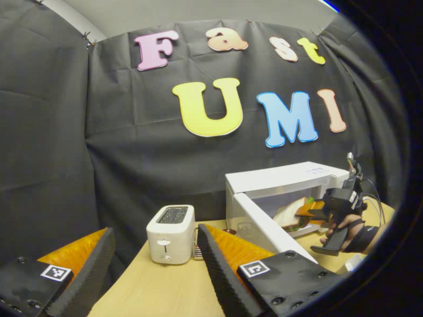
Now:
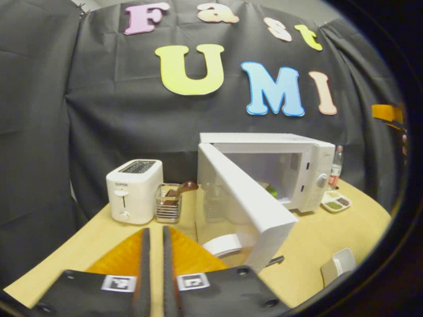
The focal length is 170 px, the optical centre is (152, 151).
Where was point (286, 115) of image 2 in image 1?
[301, 141]
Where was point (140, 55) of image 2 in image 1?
[157, 94]
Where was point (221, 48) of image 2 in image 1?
[236, 81]
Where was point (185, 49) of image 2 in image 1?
[202, 86]
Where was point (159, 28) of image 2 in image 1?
[172, 61]
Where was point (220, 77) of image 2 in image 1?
[239, 114]
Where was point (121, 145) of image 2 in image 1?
[149, 190]
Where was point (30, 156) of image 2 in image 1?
[58, 205]
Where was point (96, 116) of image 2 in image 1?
[120, 161]
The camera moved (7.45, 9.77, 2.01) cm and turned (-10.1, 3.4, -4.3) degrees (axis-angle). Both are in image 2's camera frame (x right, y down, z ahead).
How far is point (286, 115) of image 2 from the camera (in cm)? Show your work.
Match in image 1: (301, 141)
Lens distortion: too large to triangulate
Estimated depth: about 68.4 cm
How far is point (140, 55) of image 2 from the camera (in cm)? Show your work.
Match in image 1: (157, 94)
Lens distortion: too large to triangulate
Estimated depth: about 76.2 cm
